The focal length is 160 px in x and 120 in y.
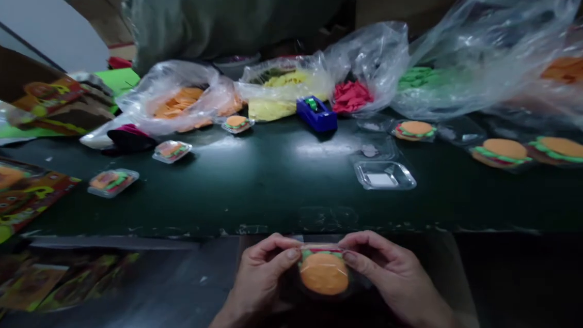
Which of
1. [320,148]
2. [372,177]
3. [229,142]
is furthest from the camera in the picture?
[229,142]

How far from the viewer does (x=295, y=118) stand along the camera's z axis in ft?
1.89

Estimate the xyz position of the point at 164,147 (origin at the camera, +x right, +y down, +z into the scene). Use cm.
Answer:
(-33.1, -5.6, 40.1)

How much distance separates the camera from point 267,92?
46.6 centimetres

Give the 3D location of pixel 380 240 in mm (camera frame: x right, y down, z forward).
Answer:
(105, 121, 209)

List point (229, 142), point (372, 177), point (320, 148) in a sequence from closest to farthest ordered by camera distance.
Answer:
1. point (372, 177)
2. point (320, 148)
3. point (229, 142)

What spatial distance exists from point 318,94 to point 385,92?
0.669ft

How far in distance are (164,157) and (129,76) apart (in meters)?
1.87

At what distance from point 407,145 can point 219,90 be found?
24.35 inches

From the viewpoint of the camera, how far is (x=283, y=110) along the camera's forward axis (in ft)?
1.71

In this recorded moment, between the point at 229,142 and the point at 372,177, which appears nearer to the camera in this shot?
the point at 372,177

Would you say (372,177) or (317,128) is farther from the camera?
(317,128)

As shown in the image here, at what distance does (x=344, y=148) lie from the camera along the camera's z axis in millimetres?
408

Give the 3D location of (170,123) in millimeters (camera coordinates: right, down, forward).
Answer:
(-382, -170, 482)

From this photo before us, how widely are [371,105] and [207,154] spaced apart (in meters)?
0.49

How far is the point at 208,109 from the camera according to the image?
511mm

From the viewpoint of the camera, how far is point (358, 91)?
53.4cm

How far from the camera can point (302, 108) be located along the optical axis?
18.84 inches

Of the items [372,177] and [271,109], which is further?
[271,109]

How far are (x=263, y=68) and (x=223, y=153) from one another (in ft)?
1.46

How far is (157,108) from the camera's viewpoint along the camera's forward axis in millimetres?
580

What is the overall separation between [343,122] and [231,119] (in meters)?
0.34

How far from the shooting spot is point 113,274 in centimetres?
79.9
